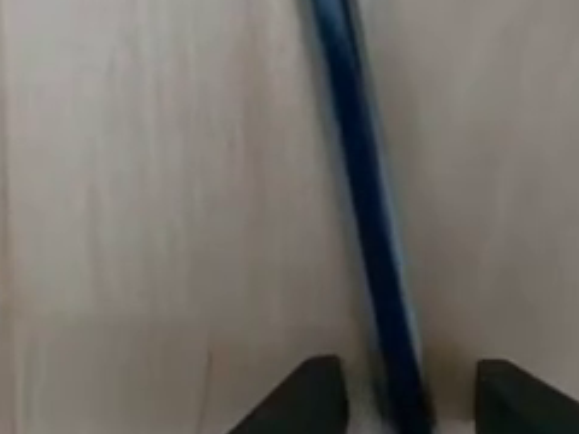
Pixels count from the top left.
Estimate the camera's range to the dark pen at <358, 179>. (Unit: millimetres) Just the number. 89
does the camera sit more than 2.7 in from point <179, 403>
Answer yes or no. yes
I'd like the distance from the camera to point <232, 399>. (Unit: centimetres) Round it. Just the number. 9
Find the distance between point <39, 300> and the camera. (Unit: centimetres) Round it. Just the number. 9
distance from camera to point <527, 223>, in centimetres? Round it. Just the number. 9
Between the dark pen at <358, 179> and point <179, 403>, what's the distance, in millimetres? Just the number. 33
